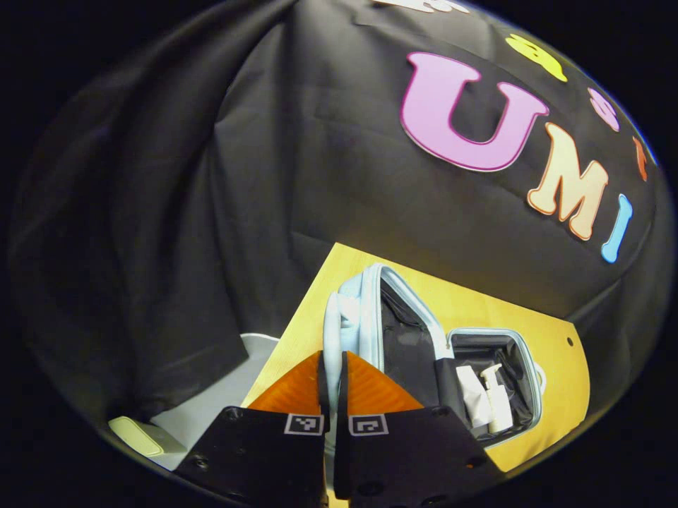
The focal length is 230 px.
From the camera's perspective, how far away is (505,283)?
543 mm

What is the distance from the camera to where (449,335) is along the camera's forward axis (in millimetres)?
332

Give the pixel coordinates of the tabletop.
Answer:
[558, 373]

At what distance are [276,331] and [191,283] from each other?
49.3cm

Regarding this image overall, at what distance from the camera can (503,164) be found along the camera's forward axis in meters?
0.354

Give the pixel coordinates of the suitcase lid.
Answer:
[339, 317]

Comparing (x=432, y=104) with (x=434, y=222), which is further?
(x=434, y=222)

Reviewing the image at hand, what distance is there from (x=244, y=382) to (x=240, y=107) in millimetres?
1163

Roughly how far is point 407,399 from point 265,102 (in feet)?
1.875

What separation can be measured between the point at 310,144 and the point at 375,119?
15.2cm

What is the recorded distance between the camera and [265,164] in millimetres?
476

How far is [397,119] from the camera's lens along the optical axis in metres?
0.363

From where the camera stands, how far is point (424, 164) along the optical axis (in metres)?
0.415

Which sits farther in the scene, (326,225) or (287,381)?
(326,225)

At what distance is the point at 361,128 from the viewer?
1.283 ft

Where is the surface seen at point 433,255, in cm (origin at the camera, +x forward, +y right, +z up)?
(55.3, 24.6, -0.5)

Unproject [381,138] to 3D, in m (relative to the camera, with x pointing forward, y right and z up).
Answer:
(0.398, 0.085, 0.266)

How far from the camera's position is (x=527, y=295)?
54.5cm

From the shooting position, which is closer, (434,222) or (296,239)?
(434,222)
